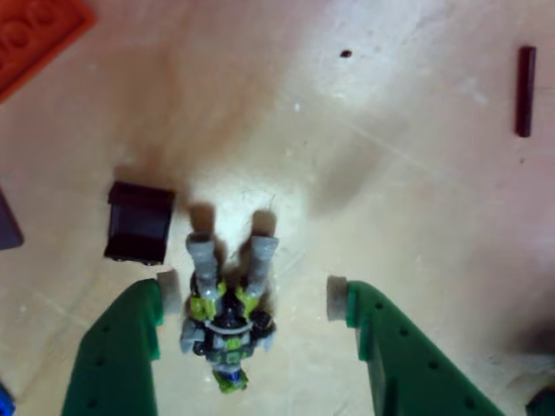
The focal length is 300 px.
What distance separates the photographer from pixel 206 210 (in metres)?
0.12

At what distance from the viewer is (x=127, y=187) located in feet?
0.37

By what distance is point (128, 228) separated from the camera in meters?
0.11

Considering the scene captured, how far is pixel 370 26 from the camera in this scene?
0.332ft

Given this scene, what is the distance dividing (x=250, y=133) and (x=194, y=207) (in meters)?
0.04

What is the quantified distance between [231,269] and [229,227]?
2.1cm

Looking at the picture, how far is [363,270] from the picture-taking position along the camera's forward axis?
0.14m

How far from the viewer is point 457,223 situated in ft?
0.44

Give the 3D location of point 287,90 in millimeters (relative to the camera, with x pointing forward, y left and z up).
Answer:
(107, -4, 43)

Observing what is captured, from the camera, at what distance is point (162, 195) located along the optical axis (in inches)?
4.49

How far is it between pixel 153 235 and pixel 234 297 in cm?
4.3

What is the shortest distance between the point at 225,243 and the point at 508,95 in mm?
125

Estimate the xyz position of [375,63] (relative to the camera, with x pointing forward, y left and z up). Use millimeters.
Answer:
(106, -35, 52)

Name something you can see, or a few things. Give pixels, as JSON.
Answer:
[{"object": "orange plate", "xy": [35, 35]}]

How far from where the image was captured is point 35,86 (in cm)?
9.8
